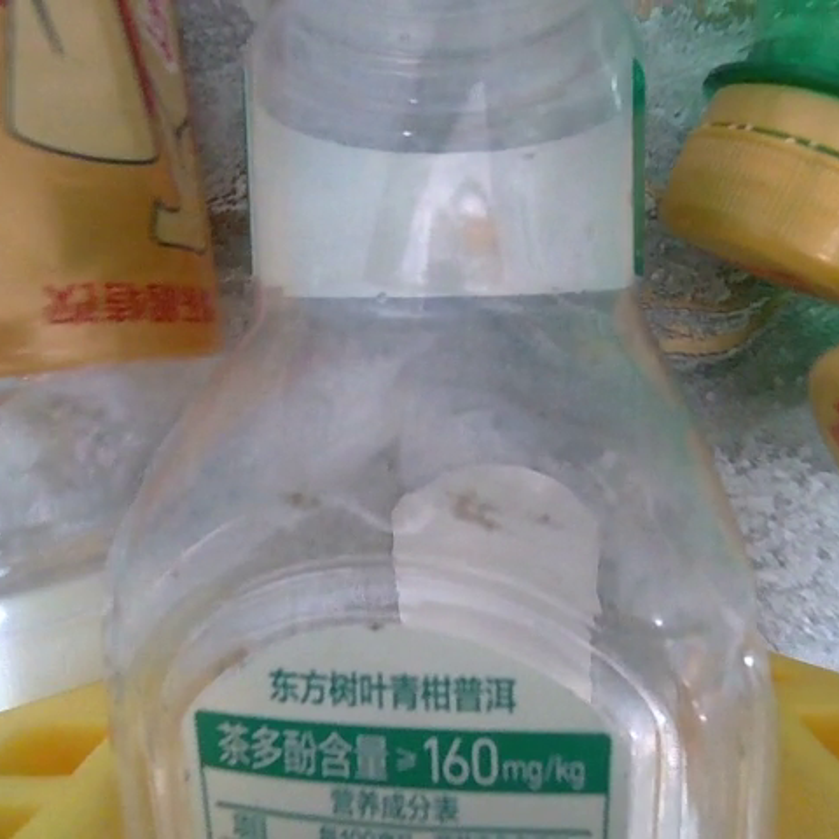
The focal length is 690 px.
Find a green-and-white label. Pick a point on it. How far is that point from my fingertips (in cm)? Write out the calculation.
Where the fingertips would meet: at (459, 678), depth ≈ 9.3 cm
Green-and-white label: at (392, 733), depth ≈ 5.4 cm
Forward = object depth − fingertip depth = 5.4 − 9.3 = -3.9 cm
Right of the fingertips ≈ -0.6 cm
Down from the fingertips ≈ -1.1 cm
Straight-line distance = √(forward² + right² + down²) = √((-3.9)² + (-0.6)² + (-1.1)²) = 4.1 cm
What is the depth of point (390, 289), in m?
0.105
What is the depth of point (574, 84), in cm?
10.6
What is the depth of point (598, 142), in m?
0.106
